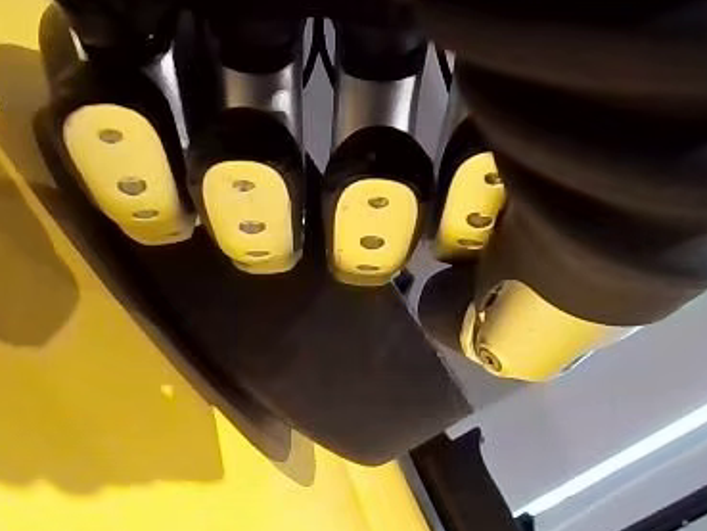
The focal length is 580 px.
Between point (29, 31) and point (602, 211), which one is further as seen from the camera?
point (29, 31)

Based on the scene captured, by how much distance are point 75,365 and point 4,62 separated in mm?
72

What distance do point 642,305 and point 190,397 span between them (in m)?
0.086

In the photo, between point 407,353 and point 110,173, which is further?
point 407,353

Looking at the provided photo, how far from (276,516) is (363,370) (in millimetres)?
36

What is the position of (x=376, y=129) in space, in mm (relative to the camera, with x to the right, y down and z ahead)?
(4, -24, 104)

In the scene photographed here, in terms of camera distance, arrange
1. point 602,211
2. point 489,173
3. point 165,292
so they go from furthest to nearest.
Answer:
point 165,292 > point 489,173 > point 602,211

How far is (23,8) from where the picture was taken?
15.3cm

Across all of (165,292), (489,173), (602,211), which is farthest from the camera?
(165,292)

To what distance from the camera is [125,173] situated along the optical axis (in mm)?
105

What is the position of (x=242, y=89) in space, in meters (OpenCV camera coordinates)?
(-0.020, -0.031, 0.106)

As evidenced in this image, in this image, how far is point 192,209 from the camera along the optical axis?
118 mm

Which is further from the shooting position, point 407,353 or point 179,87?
point 407,353

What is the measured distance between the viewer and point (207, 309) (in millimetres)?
127

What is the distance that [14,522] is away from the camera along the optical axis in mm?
72

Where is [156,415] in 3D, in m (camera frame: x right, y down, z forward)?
(-0.036, 0.027, 0.107)

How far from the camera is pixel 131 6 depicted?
0.085 m

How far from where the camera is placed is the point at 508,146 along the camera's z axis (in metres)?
0.065

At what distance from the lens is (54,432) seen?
0.279ft

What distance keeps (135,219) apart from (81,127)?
22 millimetres

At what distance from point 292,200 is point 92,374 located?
44mm

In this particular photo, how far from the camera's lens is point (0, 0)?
0.145 m

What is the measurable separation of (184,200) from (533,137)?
0.075 metres
